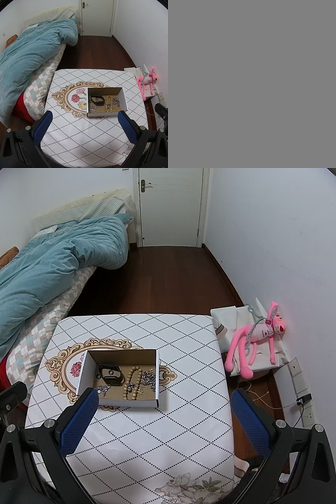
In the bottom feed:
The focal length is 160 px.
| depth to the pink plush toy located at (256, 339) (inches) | 29.5 |
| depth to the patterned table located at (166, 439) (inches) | 11.7 |
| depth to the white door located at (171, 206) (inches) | 61.3 |
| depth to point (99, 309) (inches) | 46.3 |
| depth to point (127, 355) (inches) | 14.9 |
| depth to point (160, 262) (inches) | 66.8 |
